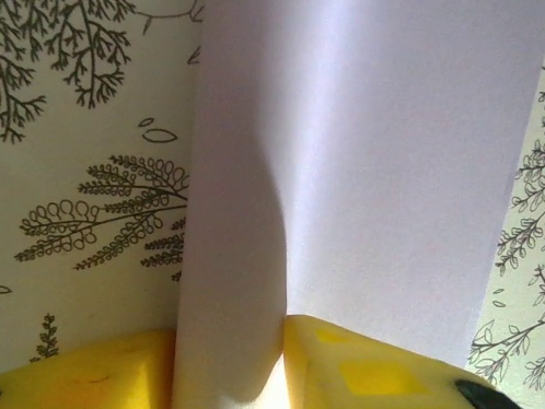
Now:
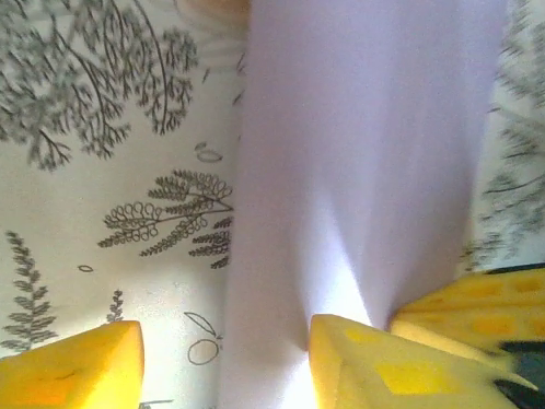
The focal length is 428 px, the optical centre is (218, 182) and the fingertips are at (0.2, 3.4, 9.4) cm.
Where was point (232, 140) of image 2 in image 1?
[189, 114]
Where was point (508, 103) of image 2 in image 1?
out of view
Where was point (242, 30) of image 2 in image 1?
out of view
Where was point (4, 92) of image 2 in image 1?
out of view
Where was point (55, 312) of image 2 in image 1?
out of view
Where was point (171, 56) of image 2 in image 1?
out of view
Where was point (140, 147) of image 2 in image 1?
[62, 125]
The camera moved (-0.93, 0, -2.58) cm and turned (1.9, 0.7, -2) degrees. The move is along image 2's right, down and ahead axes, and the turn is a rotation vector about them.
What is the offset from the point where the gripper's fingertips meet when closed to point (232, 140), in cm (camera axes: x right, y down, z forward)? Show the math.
Same point in image 1: (189, 114)
Lens distortion: small
Corrected for the turn = (189, 114) rotated by (-1.9, -0.7, 2) degrees = (186, 127)
Shift in x = 186 - 232 = -46 px
Pixels from centre = 186 - 218 = -32 px
Depth = (focal length · move right - pixels from centre · move ahead) / shift = (428 · (-0.93) - (-32) · (-2.58)) / (-46) = (-398.04 - 82.56) / (-46) = -480.6 / (-46) = 10.4 cm
Right of the camera = (x - centre x) · depth / focal length = (232 - 218) · 10.4 / 428 = 0.3 cm
Down from the camera = (y - centre y) · depth / focal length = (140 - 182) · 10.4 / 428 = -1.0 cm
Offset = (right, down, depth) - fingertips = (0.3, -1.0, 10.4) - (0.2, 3.4, 9.4) = (0.1, -4.4, 1.0) cm
Between the fingers? no
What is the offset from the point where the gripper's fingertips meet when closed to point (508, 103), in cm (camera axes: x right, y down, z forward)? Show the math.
Same point in image 1: out of view, so can't triangulate
Depth ≈ 13.2 cm
Right of the camera ≈ 9.1 cm
Down from the camera ≈ -2.5 cm
Offset = (right, down, depth) - fingertips = (9.1, -2.5, 13.2) - (0.2, 3.4, 9.4) = (8.9, -5.9, 3.8) cm
Between the fingers? no
